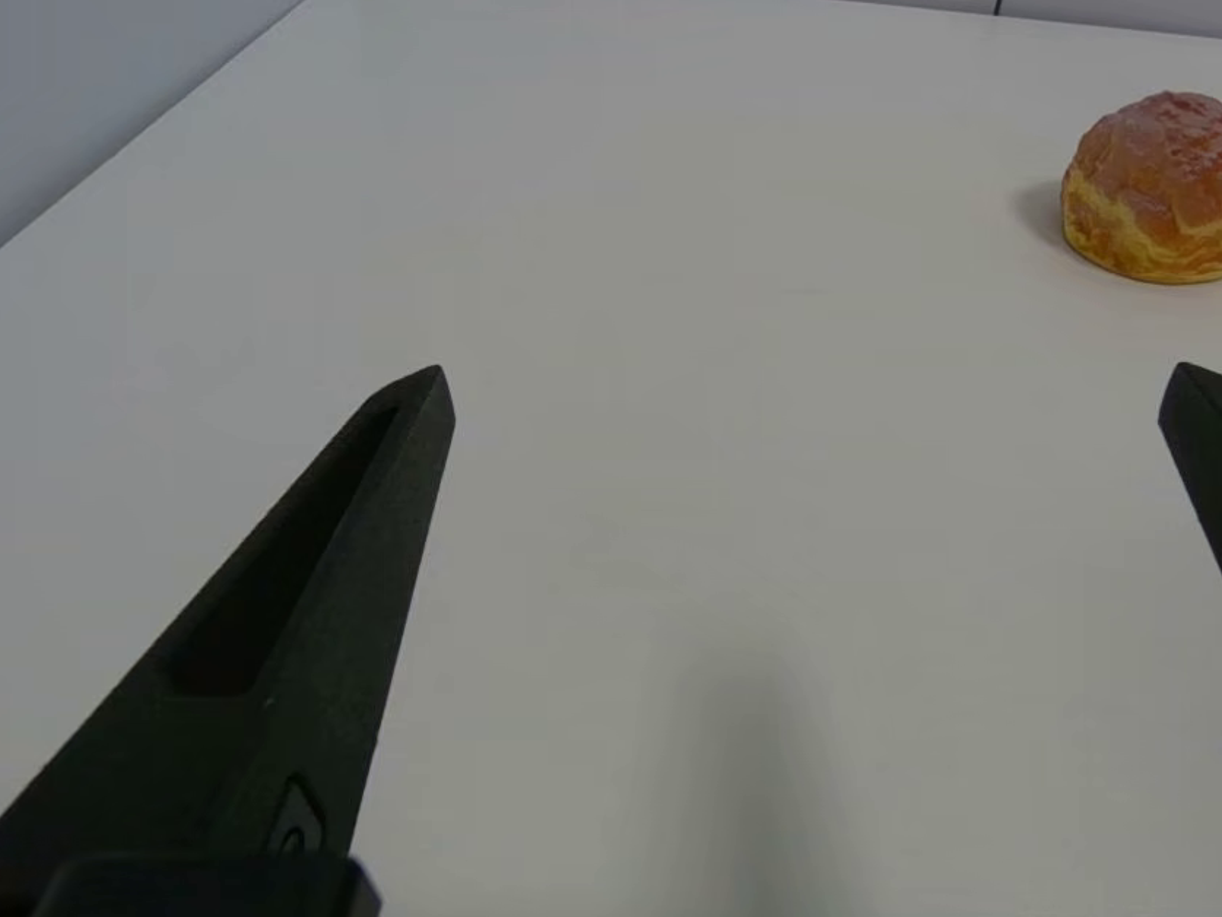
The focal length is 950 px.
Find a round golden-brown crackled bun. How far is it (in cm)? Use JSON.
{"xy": [1165, 174], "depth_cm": 33.7}
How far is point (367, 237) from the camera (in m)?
0.342
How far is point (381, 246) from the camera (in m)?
0.338
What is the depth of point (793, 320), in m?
0.323
